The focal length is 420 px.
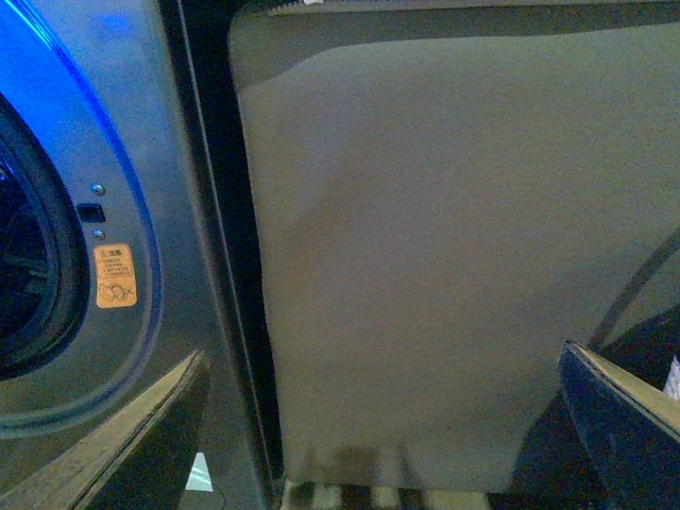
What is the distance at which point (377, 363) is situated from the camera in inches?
15.17

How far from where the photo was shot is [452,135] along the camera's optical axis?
0.279 m

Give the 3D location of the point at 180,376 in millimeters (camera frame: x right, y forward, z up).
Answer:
(-33, 86, -24)

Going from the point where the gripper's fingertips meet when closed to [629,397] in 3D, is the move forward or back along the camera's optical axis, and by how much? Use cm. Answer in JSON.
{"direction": "back", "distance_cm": 2.2}

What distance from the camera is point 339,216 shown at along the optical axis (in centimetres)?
31.7

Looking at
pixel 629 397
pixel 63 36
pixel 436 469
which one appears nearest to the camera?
pixel 629 397

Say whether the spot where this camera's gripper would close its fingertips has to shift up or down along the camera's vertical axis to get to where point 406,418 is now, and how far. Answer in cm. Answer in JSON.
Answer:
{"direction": "down", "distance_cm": 13.4}

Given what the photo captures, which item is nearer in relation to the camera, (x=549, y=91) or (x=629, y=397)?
(x=629, y=397)

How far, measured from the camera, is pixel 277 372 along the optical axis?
412 millimetres

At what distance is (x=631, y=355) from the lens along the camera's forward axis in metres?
0.352

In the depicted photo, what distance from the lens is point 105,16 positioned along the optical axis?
23.6 centimetres

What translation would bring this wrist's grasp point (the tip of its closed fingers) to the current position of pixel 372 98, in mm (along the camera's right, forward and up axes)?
(13, 172, 127)

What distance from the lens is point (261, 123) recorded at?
0.289 meters

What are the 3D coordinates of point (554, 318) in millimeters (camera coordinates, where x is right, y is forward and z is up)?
(173, 341, -47)

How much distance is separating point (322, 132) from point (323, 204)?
5.3 cm

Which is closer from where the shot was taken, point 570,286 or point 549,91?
point 549,91

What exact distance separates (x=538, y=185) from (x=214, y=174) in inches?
9.00

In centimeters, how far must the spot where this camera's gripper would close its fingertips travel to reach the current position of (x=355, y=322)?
26.6

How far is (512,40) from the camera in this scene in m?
0.249

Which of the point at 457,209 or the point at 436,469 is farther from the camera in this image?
the point at 436,469

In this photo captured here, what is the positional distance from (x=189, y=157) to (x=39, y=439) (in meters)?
0.383

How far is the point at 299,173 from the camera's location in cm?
30.4

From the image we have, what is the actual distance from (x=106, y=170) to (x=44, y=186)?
5.4 centimetres

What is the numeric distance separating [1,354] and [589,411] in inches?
19.53

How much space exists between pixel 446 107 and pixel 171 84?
17.2 centimetres

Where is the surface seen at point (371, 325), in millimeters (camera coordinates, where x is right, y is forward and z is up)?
(27, 364, -56)

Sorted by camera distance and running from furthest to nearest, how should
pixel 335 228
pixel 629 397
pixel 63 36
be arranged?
pixel 335 228, pixel 63 36, pixel 629 397
